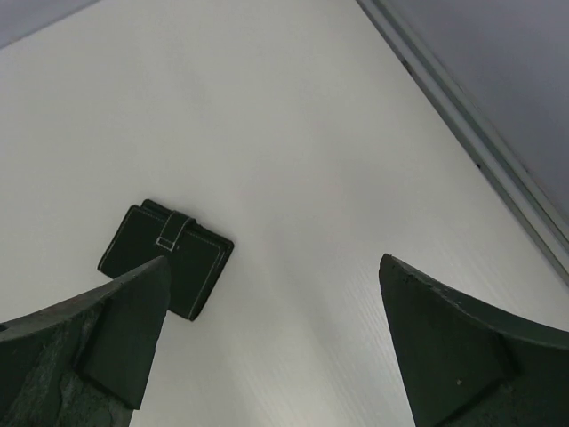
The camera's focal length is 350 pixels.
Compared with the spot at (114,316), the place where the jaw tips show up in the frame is higher.
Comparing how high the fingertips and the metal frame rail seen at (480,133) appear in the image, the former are lower.
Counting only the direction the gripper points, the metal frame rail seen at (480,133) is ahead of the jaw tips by 19.7 cm.
